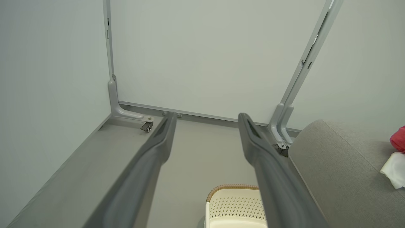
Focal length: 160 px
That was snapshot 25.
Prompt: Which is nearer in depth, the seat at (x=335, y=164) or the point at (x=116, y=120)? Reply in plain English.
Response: Should be the seat at (x=335, y=164).

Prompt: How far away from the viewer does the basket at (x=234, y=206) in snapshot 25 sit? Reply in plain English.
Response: 50.9 centimetres.

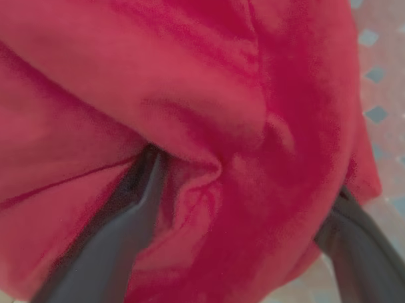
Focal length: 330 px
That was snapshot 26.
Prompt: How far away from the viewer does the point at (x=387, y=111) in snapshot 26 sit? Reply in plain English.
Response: 9.5 centimetres from the camera.

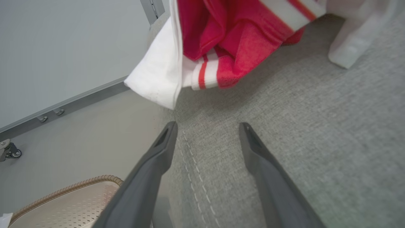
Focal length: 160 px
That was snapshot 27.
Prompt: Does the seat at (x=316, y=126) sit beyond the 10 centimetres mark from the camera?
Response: No

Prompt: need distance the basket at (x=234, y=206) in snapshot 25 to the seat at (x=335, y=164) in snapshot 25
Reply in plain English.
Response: Just about 35.1 centimetres.

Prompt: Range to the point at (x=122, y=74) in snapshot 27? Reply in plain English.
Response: Close to 69.5 centimetres.

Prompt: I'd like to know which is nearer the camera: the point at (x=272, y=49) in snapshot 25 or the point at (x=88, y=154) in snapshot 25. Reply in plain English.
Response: It's the point at (x=88, y=154) in snapshot 25.

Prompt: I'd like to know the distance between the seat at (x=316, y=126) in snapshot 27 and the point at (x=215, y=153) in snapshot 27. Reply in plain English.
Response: It comes to 5.6 centimetres.

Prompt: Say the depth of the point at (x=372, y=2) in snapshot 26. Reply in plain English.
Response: Roughly 8.5 centimetres from the viewpoint.

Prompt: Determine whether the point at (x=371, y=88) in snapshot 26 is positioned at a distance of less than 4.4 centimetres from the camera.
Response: No

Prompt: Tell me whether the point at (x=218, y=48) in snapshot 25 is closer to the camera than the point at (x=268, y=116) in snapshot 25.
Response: Yes

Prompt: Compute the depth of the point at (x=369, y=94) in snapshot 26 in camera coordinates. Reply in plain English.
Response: That's 9.7 centimetres.

